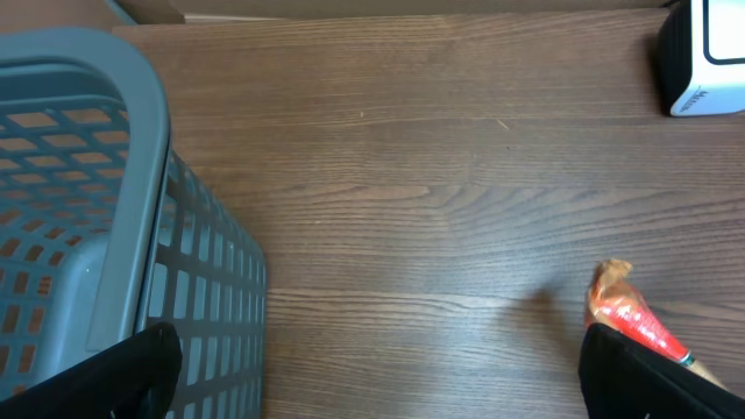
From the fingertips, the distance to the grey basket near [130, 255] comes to 0.11 m.
